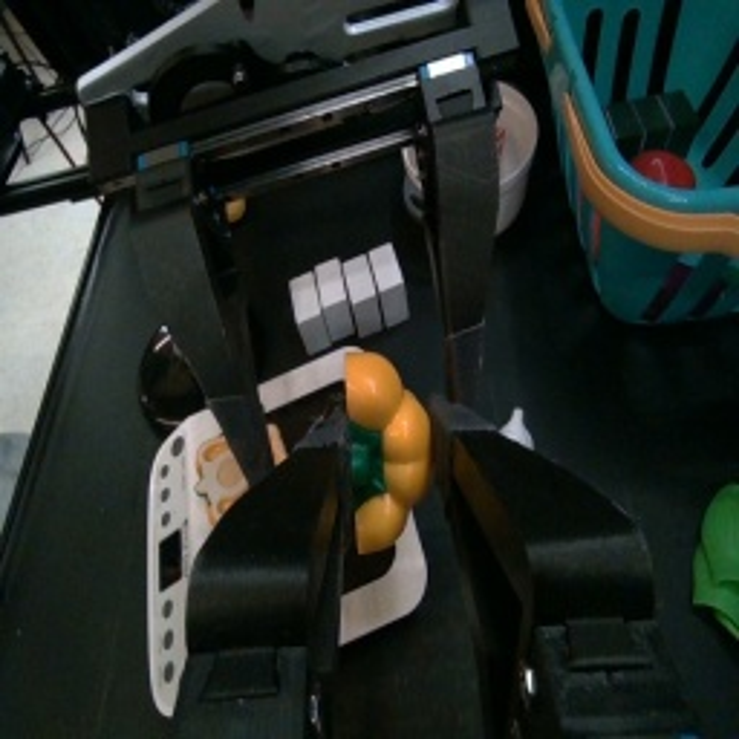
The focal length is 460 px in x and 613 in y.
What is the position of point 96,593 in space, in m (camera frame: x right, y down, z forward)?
(-0.225, 0.138, 0.371)

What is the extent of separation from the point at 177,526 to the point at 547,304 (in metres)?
0.35

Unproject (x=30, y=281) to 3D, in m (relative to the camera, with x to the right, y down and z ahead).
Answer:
(-1.127, -0.223, 1.493)

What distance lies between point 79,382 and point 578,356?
1.675 ft

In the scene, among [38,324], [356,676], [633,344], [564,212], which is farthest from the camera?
[38,324]

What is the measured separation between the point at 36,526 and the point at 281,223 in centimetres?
33.8

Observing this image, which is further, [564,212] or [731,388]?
[564,212]

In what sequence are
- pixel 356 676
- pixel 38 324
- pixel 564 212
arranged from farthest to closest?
1. pixel 38 324
2. pixel 564 212
3. pixel 356 676

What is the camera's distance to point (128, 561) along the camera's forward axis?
38.0 cm

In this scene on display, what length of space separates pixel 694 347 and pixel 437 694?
0.29m

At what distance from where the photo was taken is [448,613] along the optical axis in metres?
0.30

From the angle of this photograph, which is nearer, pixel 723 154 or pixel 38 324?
pixel 723 154

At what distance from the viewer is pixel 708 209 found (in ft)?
0.79

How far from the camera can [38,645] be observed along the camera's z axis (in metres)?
0.36

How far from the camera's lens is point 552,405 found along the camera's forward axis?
36.2cm

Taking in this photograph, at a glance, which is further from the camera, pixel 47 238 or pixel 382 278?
pixel 47 238

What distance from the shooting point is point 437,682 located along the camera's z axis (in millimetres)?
285

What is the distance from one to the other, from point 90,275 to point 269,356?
30.6 cm

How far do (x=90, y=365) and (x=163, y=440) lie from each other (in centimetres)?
15.3

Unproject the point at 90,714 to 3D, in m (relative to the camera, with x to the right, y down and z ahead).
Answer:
(-0.200, 0.186, 0.323)

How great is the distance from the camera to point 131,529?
0.39 m

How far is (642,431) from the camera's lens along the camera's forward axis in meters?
0.34

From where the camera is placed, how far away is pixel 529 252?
1.462ft
